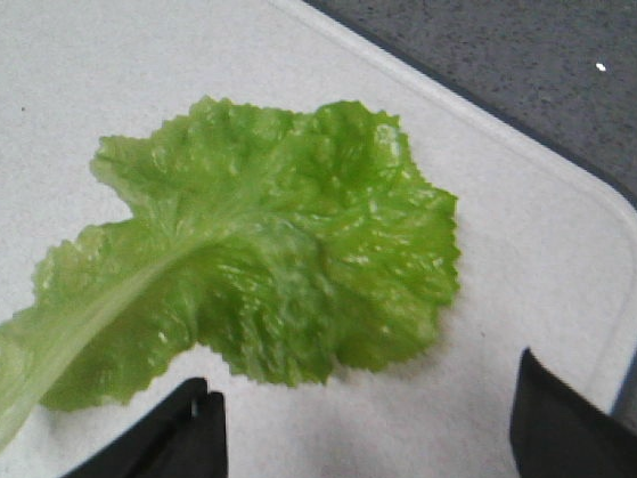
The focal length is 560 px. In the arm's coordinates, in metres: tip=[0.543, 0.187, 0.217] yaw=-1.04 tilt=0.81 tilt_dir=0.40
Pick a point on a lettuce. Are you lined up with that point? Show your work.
Lettuce: at (255, 281)
Going straight down, the gripper lands at: (338, 456)
Gap right in the image ≈ -0.029 m
Gap up in the image ≈ 0.052 m
Image right, in the arm's axes = (cos(yaw), sin(yaw)) = (cos(-1.04), sin(-1.04)) = (0.506, -0.862)
Image up, in the arm's axes = (-sin(yaw), cos(yaw)) = (0.862, 0.506)
Move = gap right × image right + gap up × image up = -0.029 × (0.506, -0.862) + 0.052 × (0.862, 0.506) = (0.030, 0.051) m
New position = tip + move = (0.543, 0.187) + (0.030, 0.051) = (0.573, 0.238) m
Distance to move = √(0.030² + 0.051²) = 0.059 m
Lined up (within 0.02 m)? 0.059 ≥ 0.02, so no
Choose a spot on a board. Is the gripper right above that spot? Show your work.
Board: at (542, 274)
Going straight down, the gripper lands at: (338, 456)
Gap right in the image ≈ 0.079 m
Gap up in the image ≈ 0.065 m
Image right, in the arm's axes = (cos(yaw), sin(yaw)) = (cos(-1.04), sin(-1.04)) = (0.506, -0.862)
Image up, in the arm's axes = (-sin(yaw), cos(yaw)) = (0.862, 0.506)
Move = gap right × image right + gap up × image up = 0.079 × (0.506, -0.862) + 0.065 × (0.862, 0.506) = (0.096, -0.035) m
New position = tip + move = (0.543, 0.187) + (0.096, -0.035) = (0.639, 0.152) m
Distance to move = √(0.096² + (-0.035)²) = 0.102 m
Lined up (within 0.02 m)? 0.102 ≥ 0.02, so no
